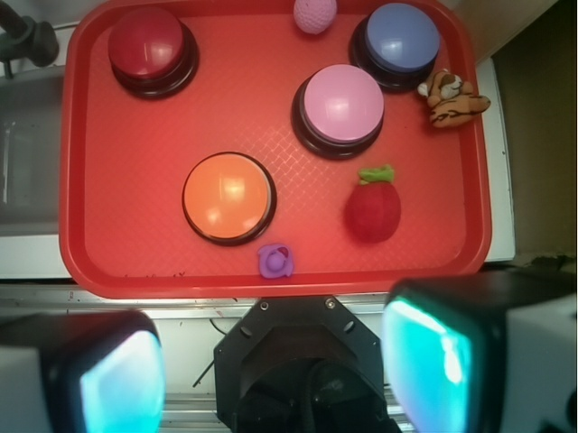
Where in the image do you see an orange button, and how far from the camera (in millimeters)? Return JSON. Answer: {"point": [228, 197], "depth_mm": 256}
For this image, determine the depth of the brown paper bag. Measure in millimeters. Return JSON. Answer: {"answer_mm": null}
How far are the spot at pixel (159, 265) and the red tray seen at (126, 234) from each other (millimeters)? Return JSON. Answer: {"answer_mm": 45}
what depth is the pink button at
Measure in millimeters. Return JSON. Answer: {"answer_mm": 262}
